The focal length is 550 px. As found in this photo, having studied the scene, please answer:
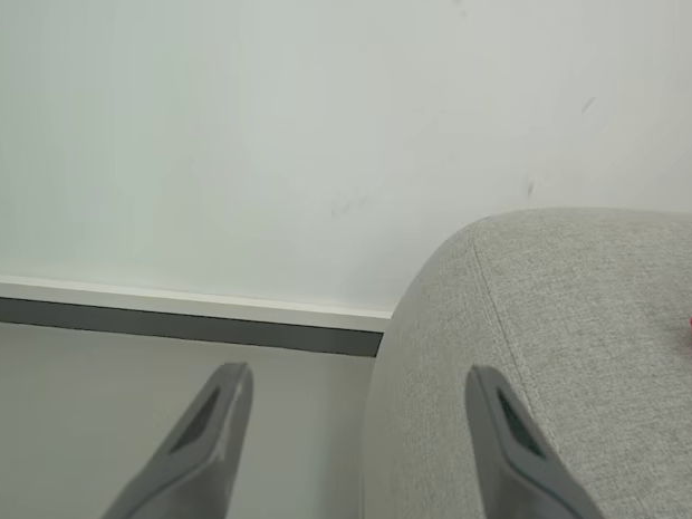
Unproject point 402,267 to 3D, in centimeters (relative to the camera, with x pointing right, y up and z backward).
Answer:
(6.7, -0.9, -65.6)

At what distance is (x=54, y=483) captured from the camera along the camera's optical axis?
508 millimetres

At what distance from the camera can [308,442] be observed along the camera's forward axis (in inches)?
23.15

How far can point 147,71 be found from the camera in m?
0.56

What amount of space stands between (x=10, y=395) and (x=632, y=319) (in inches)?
24.77

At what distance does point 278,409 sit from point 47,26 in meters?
0.44

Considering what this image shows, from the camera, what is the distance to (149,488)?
7.5cm

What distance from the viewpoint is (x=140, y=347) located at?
0.69 m

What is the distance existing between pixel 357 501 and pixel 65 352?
15.88 inches

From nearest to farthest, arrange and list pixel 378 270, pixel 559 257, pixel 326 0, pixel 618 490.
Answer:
pixel 618 490 < pixel 559 257 < pixel 326 0 < pixel 378 270

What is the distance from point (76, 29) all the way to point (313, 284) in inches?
13.47

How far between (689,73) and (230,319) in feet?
1.85

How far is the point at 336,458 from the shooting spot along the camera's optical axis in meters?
0.57

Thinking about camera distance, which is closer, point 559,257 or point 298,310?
point 559,257

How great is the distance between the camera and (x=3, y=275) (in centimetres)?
66.9

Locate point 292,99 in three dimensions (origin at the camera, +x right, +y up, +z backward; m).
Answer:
(-0.052, 0.154, -0.566)

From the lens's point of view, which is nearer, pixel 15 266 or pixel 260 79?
pixel 260 79

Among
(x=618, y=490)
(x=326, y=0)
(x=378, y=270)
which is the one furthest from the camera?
(x=378, y=270)

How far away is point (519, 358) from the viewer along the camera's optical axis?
23.6 cm

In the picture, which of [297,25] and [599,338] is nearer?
[599,338]

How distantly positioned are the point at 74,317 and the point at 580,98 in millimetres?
634

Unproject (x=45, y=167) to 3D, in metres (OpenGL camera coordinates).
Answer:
(-0.318, 0.095, -0.605)

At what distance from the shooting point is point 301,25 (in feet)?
1.75
